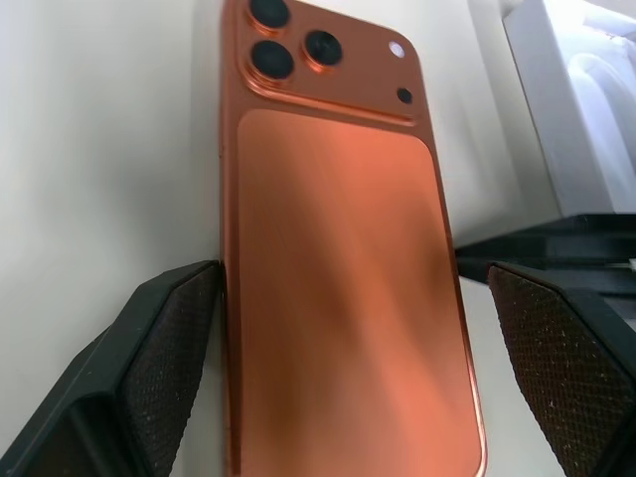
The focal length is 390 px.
I want to know how far the spot at [226, 123] is from the camera.
A. 26 mm B. 100 mm C. 51 mm
Answer:
B
Taking depth into account, what's the distance between the spot at [226, 123] and the spot at [15, 129]?
A. 87 mm B. 51 mm C. 30 mm
Answer:
B
Q: distance between the spot at [545, 348] and the spot at [144, 434]?
A. 74 mm B. 39 mm
Answer:
A
At what distance from the camera does the spot at [288, 265] appear?
A. 194 mm B. 98 mm C. 49 mm D. 25 mm
Answer:
B
Which is nearer to the camera, would you say: the spot at [571, 438] or the spot at [15, 129]?
A. the spot at [15, 129] B. the spot at [571, 438]
Answer:
B
How much distance separates the camera from the spot at [598, 270]?
A. 34 mm B. 117 mm C. 19 mm D. 63 mm
Answer:
B
What distance separates the spot at [144, 434] from the camera?
A. 34 mm B. 61 mm
Answer:
B
distance from camera to the spot at [545, 348]?
A. 76 mm B. 113 mm
Answer:
A
